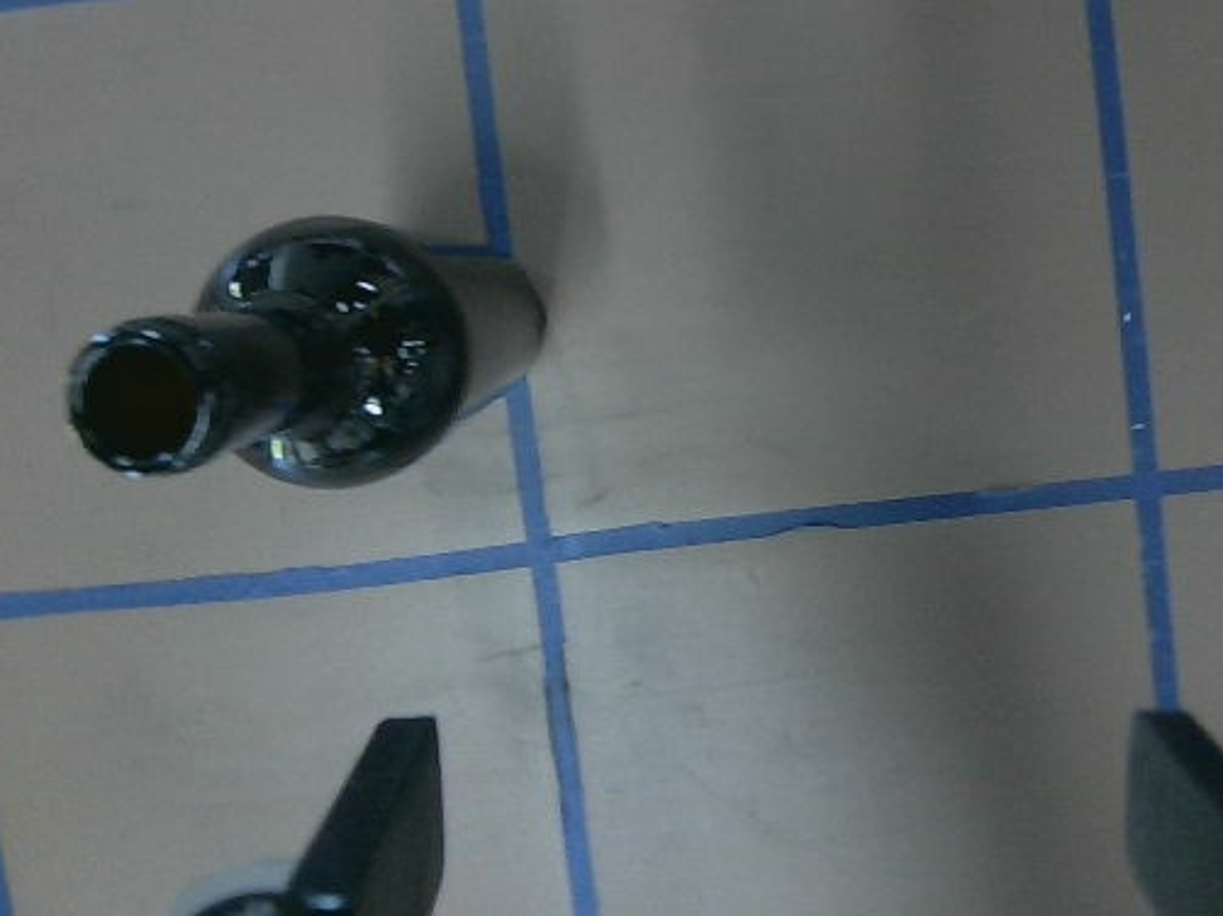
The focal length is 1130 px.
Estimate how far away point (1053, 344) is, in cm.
44.4
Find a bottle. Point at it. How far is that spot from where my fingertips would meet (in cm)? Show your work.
Where the fingertips would meet: at (776, 741), depth ≈ 16.0 cm
Bottle: at (332, 349), depth ≈ 25.4 cm
Ahead = object depth - fingertip depth = 25.4 - 16.0 = 9.4 cm
Right of the fingertips ≈ -9.2 cm
Down from the fingertips ≈ -5.4 cm
Straight-line distance = √(ahead² + right² + down²) = √(9.4² + (-9.2)² + (-5.4)²) = 14.2 cm
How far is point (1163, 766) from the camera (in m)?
0.134
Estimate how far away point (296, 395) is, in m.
0.233
